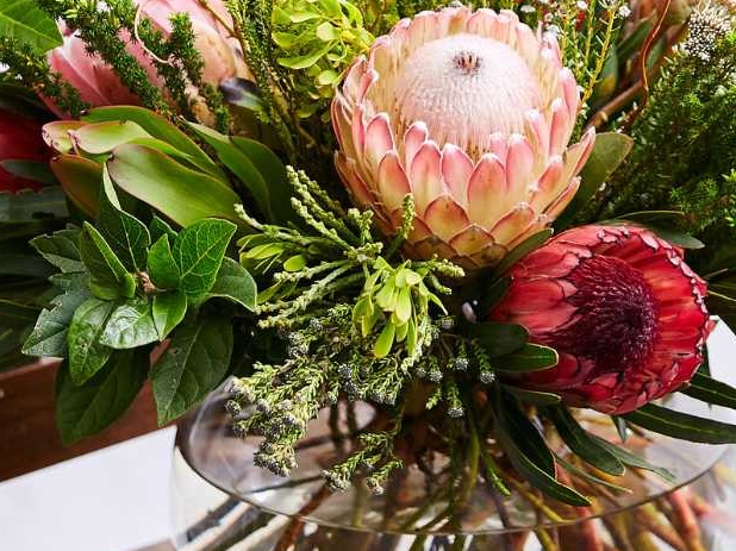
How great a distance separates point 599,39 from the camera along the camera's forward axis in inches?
25.2

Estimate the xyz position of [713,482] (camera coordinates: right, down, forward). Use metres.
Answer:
(0.15, 0.09, 0.77)

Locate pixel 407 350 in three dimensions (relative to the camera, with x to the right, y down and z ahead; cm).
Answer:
(1, 2, 59)

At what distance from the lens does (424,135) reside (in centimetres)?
56

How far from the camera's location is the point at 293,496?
2.45ft

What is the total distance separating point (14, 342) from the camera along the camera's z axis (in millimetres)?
691

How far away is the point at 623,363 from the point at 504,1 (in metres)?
0.14

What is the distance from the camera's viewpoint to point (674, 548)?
745 millimetres

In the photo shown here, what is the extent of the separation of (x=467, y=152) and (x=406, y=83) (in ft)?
0.10

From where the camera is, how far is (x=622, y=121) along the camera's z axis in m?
0.66

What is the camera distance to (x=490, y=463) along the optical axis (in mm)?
657

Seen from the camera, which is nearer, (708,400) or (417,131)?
(417,131)

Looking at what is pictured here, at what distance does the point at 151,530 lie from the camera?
158cm

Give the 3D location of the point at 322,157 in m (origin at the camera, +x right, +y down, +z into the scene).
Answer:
(-0.02, -0.04, 0.65)

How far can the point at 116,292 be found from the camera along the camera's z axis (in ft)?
1.95

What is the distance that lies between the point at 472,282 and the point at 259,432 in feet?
0.30

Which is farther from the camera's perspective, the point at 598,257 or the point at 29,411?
the point at 29,411

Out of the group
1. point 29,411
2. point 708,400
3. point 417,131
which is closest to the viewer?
point 417,131

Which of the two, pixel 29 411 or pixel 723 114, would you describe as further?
pixel 29 411

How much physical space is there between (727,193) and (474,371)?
0.11 metres

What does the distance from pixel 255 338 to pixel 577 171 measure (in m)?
0.13

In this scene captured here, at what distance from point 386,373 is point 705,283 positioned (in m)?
0.12

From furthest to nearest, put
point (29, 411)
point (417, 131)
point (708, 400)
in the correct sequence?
point (29, 411) → point (708, 400) → point (417, 131)
